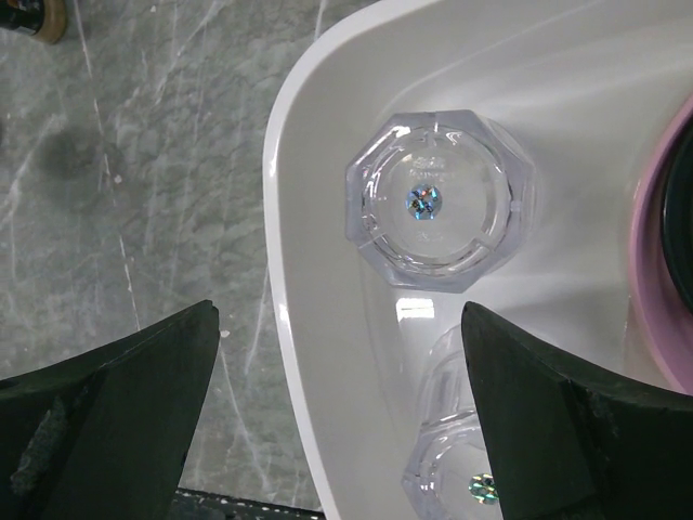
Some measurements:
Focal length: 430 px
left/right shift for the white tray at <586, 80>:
right: 11.3 centimetres
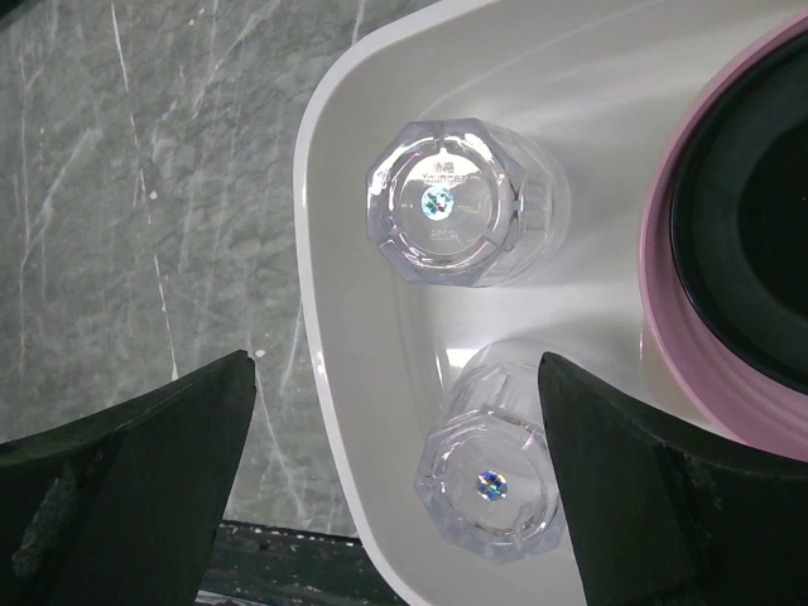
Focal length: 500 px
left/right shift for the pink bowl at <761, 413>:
right: 15.4 centimetres
